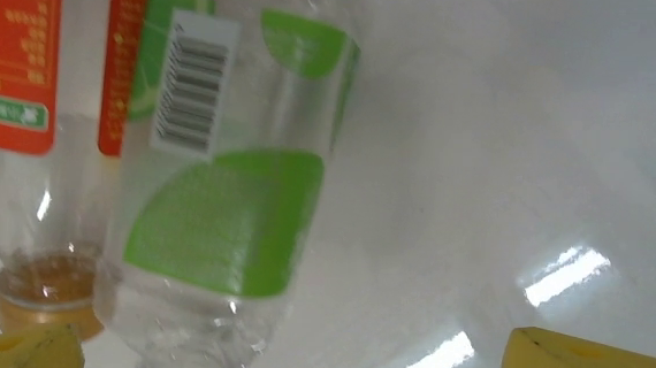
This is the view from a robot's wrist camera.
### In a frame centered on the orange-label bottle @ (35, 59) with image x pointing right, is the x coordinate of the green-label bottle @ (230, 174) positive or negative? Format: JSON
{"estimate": "positive"}

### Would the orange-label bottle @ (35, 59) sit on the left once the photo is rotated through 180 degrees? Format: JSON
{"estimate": "no"}

